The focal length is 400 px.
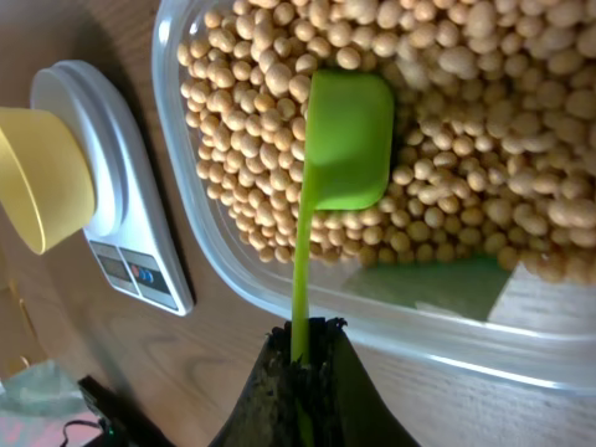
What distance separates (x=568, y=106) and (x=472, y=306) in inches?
2.10

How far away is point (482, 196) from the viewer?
0.110 metres

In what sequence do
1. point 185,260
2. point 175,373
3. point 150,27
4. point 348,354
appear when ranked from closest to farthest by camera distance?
point 348,354, point 150,27, point 185,260, point 175,373

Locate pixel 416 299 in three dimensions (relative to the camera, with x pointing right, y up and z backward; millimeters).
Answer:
(34, -22, -117)

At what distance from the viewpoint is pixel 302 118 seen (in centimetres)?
12.8

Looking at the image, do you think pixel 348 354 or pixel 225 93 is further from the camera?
pixel 225 93

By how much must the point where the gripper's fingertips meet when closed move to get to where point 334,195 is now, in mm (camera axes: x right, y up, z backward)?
(12, 42, -22)

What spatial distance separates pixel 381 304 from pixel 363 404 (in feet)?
0.198

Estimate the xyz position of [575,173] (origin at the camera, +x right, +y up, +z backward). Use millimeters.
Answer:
(62, 11, -90)

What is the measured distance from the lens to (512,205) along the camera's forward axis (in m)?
0.104

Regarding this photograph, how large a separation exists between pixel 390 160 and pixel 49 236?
0.272 metres

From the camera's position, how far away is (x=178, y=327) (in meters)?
0.391

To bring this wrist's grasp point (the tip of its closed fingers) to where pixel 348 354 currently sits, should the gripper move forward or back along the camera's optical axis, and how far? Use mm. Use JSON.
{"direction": "back", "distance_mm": 20}

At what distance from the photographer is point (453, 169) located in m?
0.111

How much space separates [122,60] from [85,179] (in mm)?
93

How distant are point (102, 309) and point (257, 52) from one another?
0.515m

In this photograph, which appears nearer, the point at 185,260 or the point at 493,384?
the point at 493,384

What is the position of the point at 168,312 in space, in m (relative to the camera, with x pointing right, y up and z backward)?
(-0.128, -0.087, -0.395)

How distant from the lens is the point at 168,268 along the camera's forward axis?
324 millimetres

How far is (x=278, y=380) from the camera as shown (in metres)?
0.075

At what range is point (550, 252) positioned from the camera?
100 mm

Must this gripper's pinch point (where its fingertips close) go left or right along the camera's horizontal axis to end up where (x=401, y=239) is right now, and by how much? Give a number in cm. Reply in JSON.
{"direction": "right", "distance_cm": 3.4}

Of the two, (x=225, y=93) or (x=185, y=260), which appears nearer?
(x=225, y=93)

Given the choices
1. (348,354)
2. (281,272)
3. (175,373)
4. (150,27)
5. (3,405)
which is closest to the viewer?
(348,354)

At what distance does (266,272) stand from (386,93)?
0.249ft

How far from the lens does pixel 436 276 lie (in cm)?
12.3

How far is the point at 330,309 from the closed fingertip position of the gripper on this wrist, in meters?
0.036
